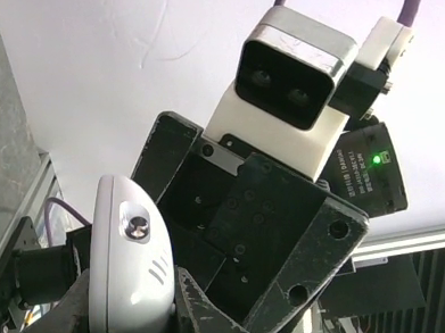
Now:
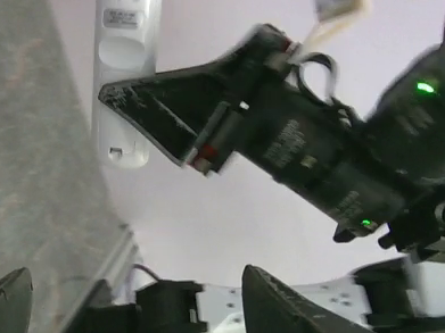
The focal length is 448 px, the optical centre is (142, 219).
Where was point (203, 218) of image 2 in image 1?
[129, 147]
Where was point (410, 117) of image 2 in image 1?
moved
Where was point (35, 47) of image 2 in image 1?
out of view
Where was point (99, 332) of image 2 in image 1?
[28, 278]
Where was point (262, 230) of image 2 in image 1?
hidden
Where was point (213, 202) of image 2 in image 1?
[141, 130]
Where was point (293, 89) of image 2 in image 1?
moved
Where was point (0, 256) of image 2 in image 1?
out of view
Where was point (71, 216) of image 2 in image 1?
out of view
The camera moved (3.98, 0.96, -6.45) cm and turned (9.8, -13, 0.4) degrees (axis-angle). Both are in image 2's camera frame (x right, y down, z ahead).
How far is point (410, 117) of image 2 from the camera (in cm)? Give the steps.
In image 1: it moved, so can't triangulate
Depth by eye ≈ 23.3 cm
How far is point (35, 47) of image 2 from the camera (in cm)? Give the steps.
In image 1: out of view, so can't triangulate
Depth by eye ≈ 61.4 cm
